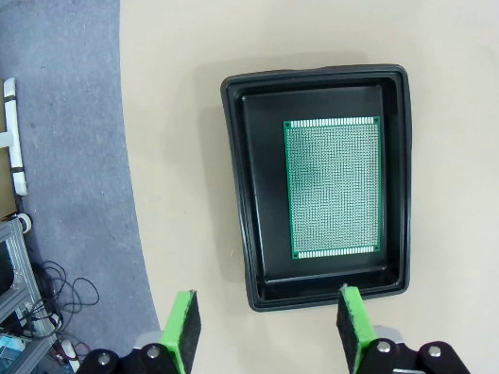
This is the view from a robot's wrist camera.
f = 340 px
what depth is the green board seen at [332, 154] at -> 274 millimetres.
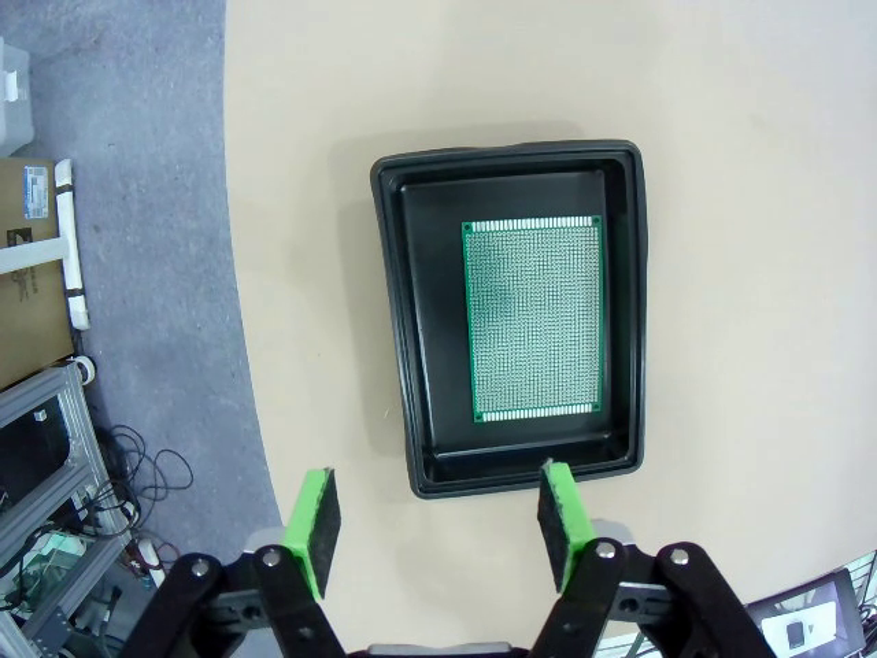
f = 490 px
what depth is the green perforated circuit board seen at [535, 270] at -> 274 millimetres.
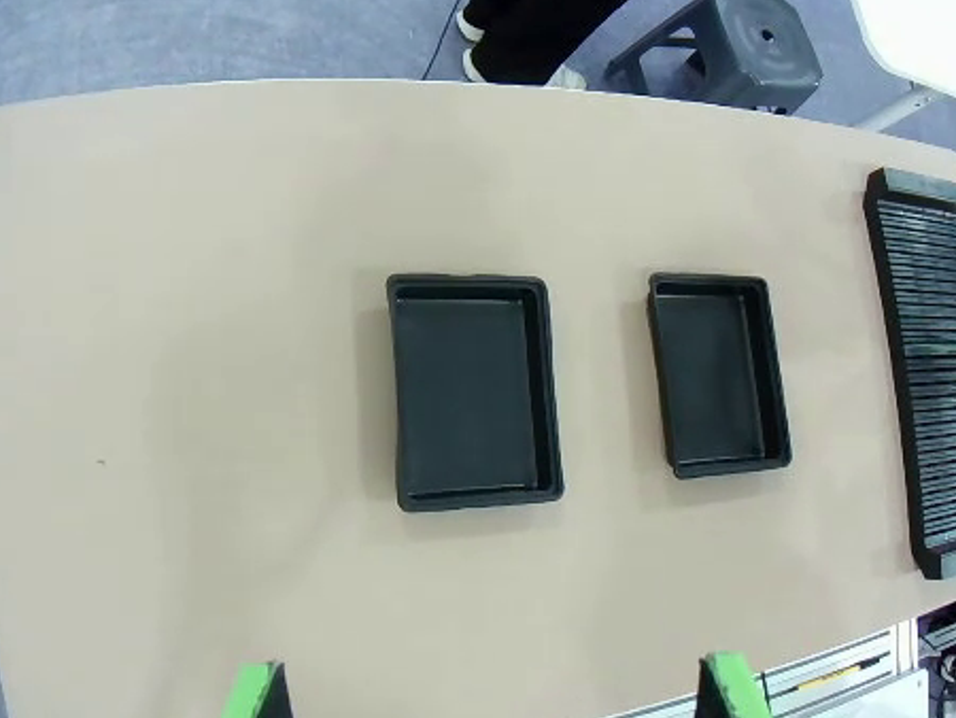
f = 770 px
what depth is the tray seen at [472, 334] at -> 647 millimetres.
